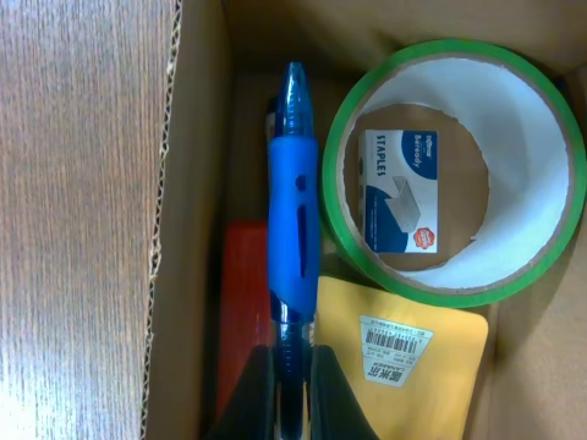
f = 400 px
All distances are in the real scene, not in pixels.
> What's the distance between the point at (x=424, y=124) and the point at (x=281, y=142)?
10.7cm
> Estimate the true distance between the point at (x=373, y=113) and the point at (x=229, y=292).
9.7cm
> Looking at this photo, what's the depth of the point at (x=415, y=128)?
17.4cm
